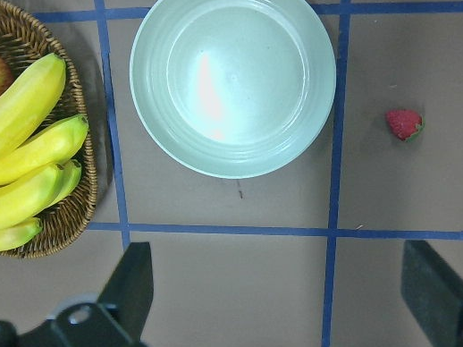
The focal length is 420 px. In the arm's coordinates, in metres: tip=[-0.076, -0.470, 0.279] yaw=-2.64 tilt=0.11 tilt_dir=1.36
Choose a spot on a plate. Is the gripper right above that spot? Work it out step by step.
Plate: pixel (232, 57)
Where the gripper would land: (283, 108)
Offset right in the image ≈ -0.050 m
Offset up in the image ≈ 0.052 m
Image right, in the arm's axes = (cos(yaw), sin(yaw)) = (cos(-2.64), sin(-2.64)) = (-0.877, -0.481)
Image up, in the arm's axes = (-sin(yaw), cos(yaw)) = (0.481, -0.877)
Move = offset right · image right + offset up · image up = -0.050 · (-0.877, -0.481) + 0.052 · (0.481, -0.877) = (0.069, -0.022) m
Goal = tip + move = (-0.076, -0.470) + (0.069, -0.022) = (-0.007, -0.492) m
Length of the move = √(0.069² + (-0.022)²) = 0.072 m
Lined up (within 0.02 m)? 0.072 ≥ 0.02, so no
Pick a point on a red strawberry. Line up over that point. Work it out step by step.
Red strawberry: pixel (405, 122)
Where the gripper would land: (283, 108)
Offset right in the image ≈ 0.116 m
Offset up in the image ≈ -0.010 m
Image right, in the arm's axes = (cos(yaw), sin(yaw)) = (cos(-2.64), sin(-2.64)) = (-0.877, -0.481)
Image up, in the arm's axes = (-sin(yaw), cos(yaw)) = (0.481, -0.877)
Move = offset right · image right + offset up · image up = 0.116 · (-0.877, -0.481) + (-0.010) · (0.481, -0.877) = (-0.107, -0.047) m
Goal = tip + move = (-0.076, -0.470) + (-0.107, -0.047) = (-0.183, -0.517) m
Length of the move = √((-0.107)² + (-0.047)²) = 0.117 m
Lined up before moving (within 0.02 m)? 0.117 ≥ 0.02, so no
